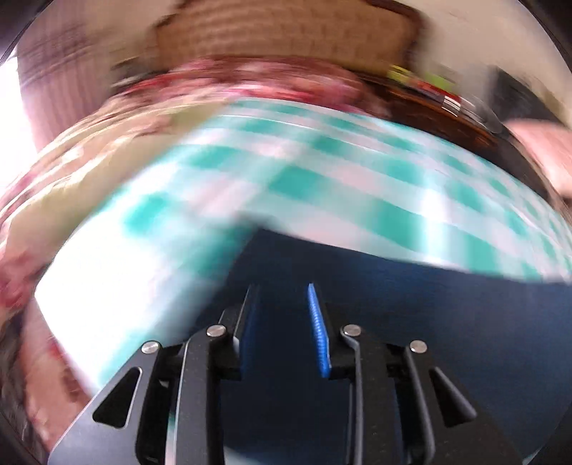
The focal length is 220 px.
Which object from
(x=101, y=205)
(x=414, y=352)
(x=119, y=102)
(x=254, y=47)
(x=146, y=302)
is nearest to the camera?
(x=414, y=352)

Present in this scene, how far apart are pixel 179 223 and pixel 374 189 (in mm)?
208

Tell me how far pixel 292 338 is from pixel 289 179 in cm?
16.3

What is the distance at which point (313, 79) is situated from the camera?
65.1 centimetres

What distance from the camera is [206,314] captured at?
139 mm

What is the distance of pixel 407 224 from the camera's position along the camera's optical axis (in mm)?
198

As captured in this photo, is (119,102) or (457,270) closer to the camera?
(457,270)

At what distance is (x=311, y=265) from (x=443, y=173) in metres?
0.269

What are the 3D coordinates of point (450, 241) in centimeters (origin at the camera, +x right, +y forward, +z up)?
(17.2, 18.2, -0.6)

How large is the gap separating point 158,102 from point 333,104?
70.5cm

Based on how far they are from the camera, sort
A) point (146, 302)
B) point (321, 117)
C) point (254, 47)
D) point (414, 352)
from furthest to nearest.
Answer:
point (254, 47) > point (321, 117) > point (146, 302) > point (414, 352)

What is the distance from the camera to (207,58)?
1.060m

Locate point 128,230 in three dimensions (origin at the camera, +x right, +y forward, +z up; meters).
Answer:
(-0.163, 0.189, 0.005)

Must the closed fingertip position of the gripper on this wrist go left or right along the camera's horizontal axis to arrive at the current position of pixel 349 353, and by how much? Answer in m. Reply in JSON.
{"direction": "right", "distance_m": 0.023}

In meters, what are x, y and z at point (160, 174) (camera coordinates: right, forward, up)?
(-0.163, 0.250, 0.080)

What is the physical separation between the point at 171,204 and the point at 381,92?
4.050 feet

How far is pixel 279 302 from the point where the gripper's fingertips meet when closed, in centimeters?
2.0

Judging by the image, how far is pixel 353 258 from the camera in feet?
0.564

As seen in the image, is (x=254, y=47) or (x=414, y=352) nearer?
(x=414, y=352)

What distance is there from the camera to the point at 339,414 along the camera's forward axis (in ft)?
0.321

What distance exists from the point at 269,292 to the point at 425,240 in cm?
15.6

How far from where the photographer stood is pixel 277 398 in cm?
10.5

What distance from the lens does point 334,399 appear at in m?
0.104

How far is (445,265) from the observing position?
165 millimetres

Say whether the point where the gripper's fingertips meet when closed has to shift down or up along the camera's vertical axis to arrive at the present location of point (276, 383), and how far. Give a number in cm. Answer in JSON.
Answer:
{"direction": "down", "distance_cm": 5.5}

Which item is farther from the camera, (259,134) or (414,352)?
(259,134)

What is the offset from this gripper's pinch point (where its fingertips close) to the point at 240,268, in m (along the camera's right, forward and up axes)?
(-0.033, 0.033, 0.010)
